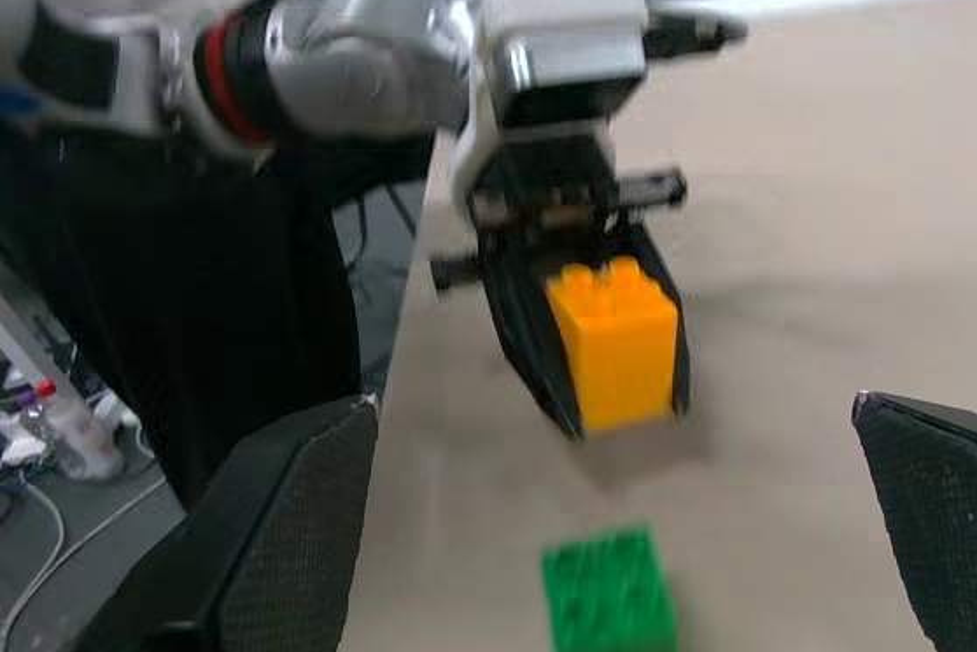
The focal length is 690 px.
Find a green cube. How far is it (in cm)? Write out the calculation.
Pixel: (613, 612)
Edge pixels: (552, 633), (673, 605)
Size in the image = √((673 - 552)² + (633 - 605)²) = 124 px
True size ≈ 2.8 cm
Distance = focal length · true size / size in the image = 690 · 2.8 / 124 = 15.6 cm
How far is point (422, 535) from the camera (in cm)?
22.8
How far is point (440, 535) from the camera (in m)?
0.227
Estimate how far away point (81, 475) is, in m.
1.360
